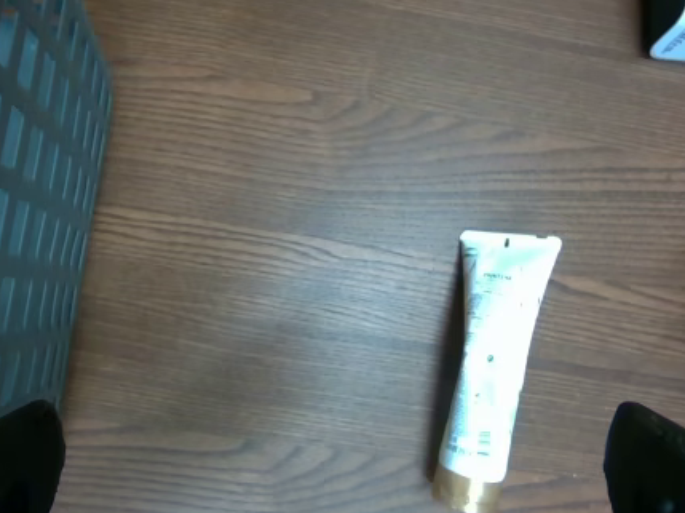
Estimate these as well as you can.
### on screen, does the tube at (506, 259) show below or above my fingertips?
above

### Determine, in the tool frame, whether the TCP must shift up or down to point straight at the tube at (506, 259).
down

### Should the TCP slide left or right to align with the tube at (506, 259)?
right

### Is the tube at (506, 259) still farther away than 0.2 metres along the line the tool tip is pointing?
yes

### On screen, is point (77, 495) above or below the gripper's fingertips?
below

